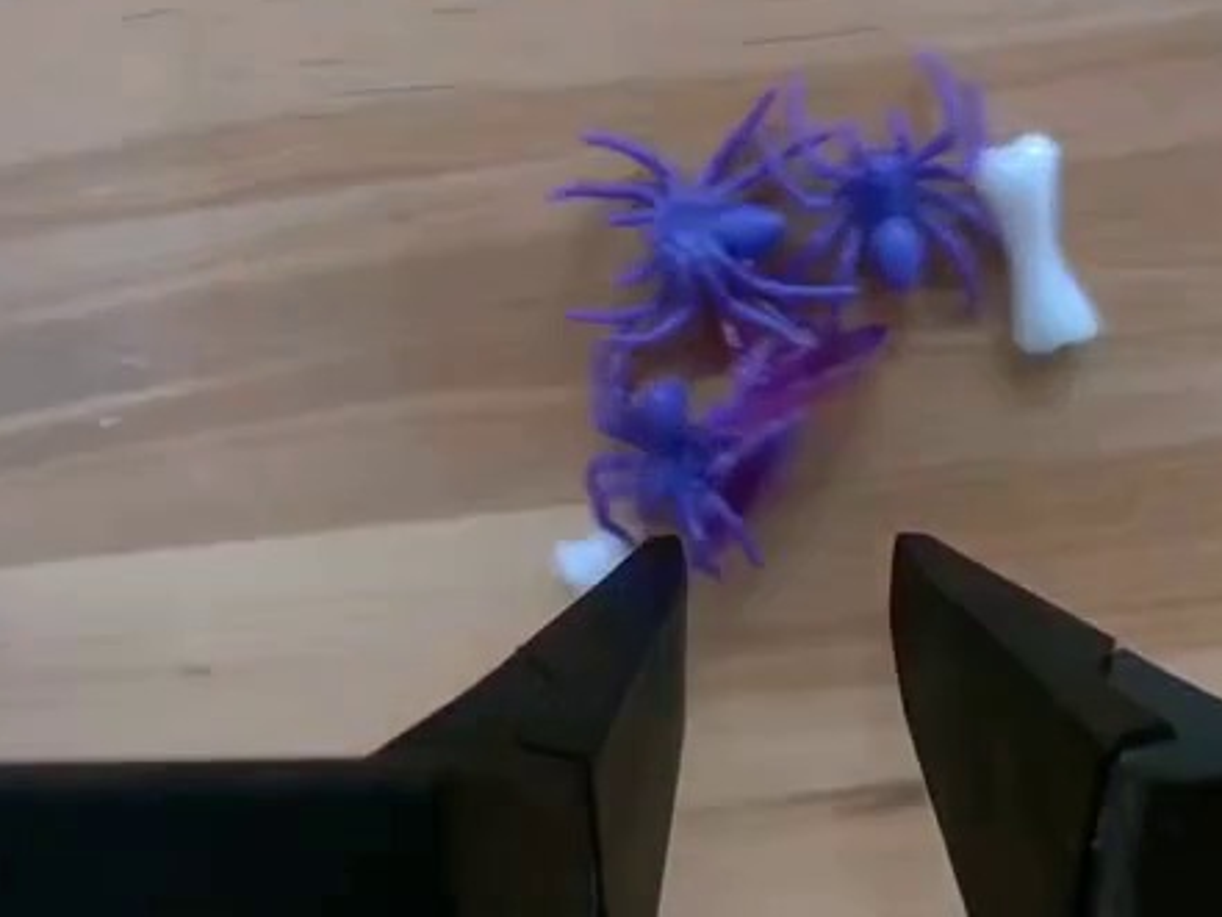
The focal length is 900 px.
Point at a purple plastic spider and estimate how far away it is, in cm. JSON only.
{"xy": [893, 198], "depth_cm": 10.3}
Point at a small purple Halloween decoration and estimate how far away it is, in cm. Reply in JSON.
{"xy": [694, 469], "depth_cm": 11.4}
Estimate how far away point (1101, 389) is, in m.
0.11
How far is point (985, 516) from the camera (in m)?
0.12
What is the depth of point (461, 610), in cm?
12.7
